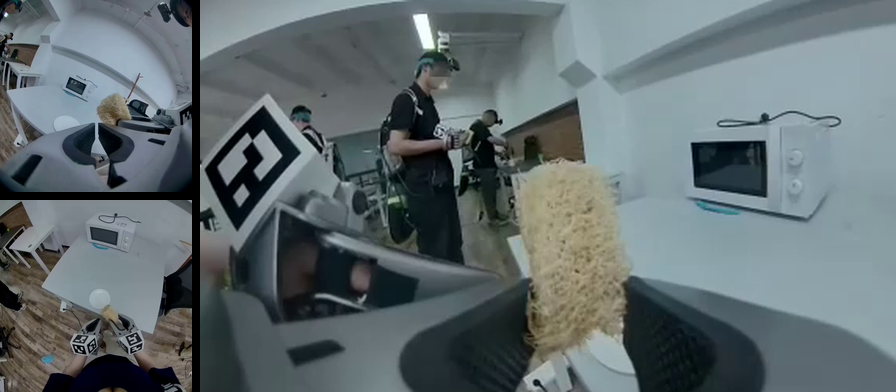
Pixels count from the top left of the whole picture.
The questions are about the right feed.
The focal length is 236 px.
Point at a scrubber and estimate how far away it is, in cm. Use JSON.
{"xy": [569, 249], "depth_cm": 10.2}
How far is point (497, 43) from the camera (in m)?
3.538
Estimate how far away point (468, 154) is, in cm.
288.7
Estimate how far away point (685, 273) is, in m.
0.410
